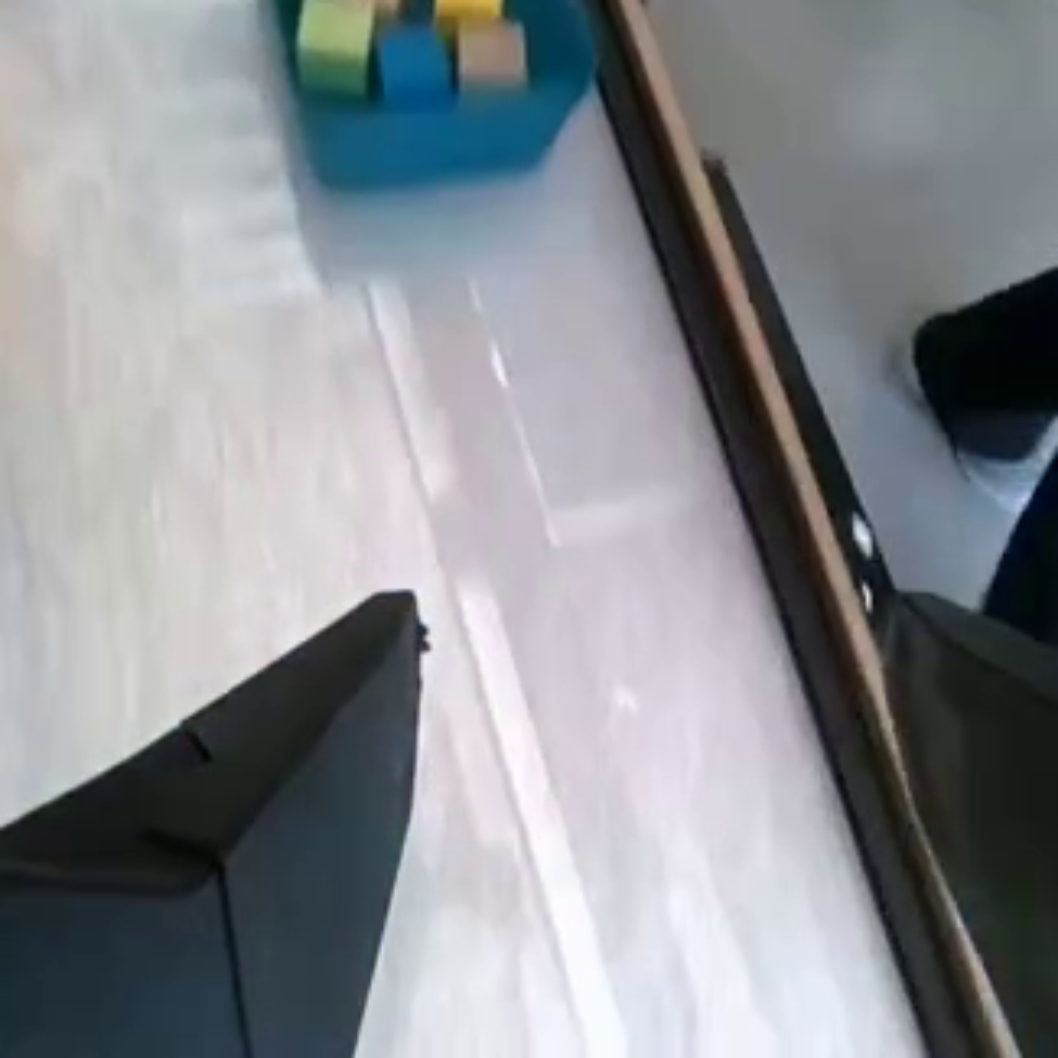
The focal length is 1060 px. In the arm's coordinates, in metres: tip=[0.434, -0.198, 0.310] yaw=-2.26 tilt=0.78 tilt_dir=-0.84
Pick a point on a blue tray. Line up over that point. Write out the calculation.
Blue tray: at (418, 21)
Going straight down, the gripper lands at: (440, 849)
Gap right in the picture ~ -0.027 m
Gap up in the picture ~ 0.354 m
Picture right, in the arm's axes = (cos(yaw), sin(yaw)) = (cos(-2.26), sin(-2.26)) = (-0.636, -0.772)
Picture up, in the arm's axes = (-sin(yaw), cos(yaw)) = (0.772, -0.636)
Move = gap right * picture right + gap up * picture up = -0.027 * (-0.636, -0.772) + 0.354 * (0.772, -0.636) = (0.290, -0.204) m
Target = tip + move = (0.434, -0.198) + (0.290, -0.204) = (0.724, -0.402) m
Distance to move = sqrt(0.290**2 + (-0.204)**2) = 0.355 m
Lined up to begin with (within 0.02 m)? 0.355 >= 0.02, so no
